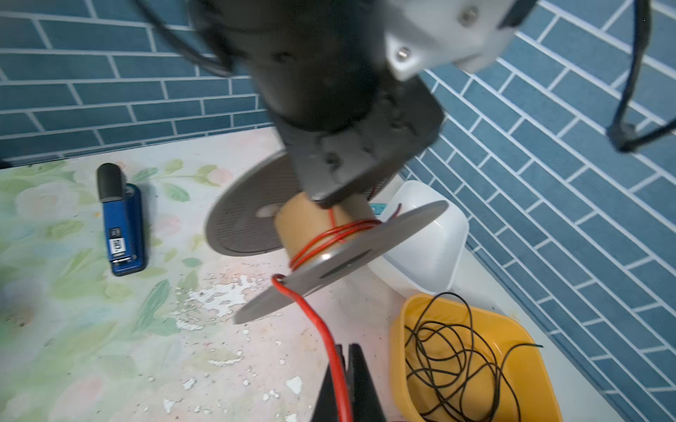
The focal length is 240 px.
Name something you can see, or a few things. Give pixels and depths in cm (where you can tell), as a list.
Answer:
- flange (329, 263)
- cable (318, 321)
- spool (299, 222): 19.1 cm

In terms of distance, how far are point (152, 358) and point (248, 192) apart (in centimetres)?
27.7

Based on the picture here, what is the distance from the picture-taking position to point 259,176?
5.94 inches

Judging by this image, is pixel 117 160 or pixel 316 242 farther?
pixel 117 160

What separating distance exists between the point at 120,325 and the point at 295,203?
295 millimetres

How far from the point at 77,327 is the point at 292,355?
259 mm

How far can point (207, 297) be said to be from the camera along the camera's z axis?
34.3 cm

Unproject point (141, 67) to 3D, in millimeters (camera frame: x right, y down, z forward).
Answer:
(-356, -253, 418)

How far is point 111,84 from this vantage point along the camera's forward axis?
411 millimetres

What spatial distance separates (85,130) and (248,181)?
52.0cm

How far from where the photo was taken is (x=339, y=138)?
104 mm

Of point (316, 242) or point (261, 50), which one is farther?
point (316, 242)

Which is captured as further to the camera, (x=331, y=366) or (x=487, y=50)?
(x=487, y=50)

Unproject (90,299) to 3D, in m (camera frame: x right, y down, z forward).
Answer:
(-0.324, 0.094, 0.303)

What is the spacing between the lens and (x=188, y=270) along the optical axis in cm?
35.7

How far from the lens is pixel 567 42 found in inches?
14.38

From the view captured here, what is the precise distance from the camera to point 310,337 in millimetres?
354

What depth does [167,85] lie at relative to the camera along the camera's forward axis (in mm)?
462
